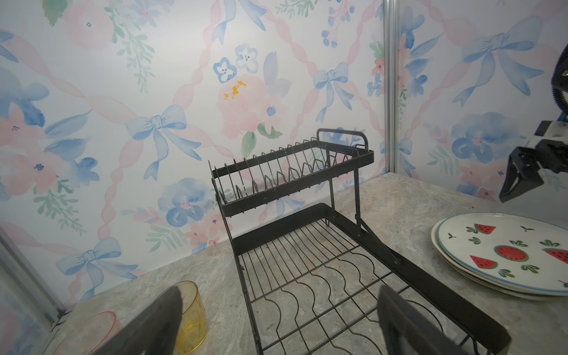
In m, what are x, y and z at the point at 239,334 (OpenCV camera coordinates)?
(-0.073, 0.262, 0.365)

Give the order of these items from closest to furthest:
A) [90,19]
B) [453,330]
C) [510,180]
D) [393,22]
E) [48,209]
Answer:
[453,330] → [510,180] → [90,19] → [48,209] → [393,22]

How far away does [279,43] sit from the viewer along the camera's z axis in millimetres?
596

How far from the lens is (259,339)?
29.7 centimetres

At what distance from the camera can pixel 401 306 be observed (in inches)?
3.05

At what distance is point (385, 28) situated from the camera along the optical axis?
0.70m

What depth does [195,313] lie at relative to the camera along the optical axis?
13.51 inches

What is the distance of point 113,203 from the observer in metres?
0.53

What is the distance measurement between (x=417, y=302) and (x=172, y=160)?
63.2 cm

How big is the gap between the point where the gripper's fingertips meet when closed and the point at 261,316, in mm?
352

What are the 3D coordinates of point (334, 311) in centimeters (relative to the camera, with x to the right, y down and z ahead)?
(9.5, 21.1, 34.5)

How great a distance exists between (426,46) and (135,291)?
107.8 centimetres

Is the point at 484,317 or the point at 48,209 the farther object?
the point at 48,209

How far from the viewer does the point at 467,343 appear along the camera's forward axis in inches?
11.12

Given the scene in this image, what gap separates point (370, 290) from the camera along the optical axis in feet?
1.20

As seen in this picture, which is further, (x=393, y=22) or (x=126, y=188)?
(x=393, y=22)

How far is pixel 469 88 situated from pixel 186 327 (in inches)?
33.99

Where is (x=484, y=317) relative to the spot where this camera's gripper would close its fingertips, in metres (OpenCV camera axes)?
(0.263, 0.111, 0.160)

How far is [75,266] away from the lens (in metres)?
0.53

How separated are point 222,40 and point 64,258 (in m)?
0.68

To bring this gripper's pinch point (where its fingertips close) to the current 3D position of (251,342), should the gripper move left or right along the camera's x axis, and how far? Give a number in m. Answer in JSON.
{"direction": "left", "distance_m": 0.048}

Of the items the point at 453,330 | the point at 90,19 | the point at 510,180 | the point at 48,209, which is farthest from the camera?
the point at 48,209

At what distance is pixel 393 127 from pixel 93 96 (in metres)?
0.96

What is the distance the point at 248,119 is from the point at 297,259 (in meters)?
0.40

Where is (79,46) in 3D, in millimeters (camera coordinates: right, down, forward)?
(-447, -285, 444)

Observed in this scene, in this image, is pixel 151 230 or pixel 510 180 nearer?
pixel 510 180

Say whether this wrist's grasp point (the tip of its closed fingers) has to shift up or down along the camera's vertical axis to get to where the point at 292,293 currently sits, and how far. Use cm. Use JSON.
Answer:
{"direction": "down", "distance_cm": 15.9}
